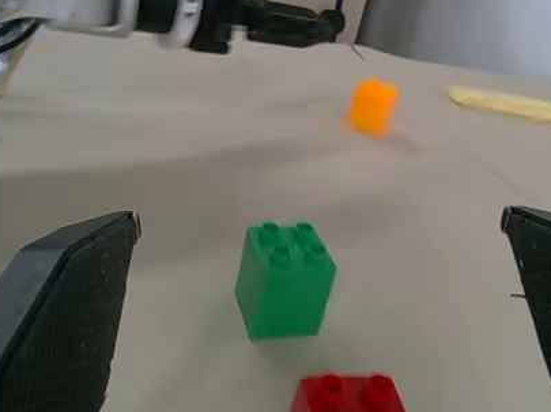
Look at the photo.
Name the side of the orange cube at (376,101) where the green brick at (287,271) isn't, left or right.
Right.

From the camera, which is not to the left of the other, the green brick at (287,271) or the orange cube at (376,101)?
The orange cube.

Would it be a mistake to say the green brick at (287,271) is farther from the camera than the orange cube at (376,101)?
Yes.

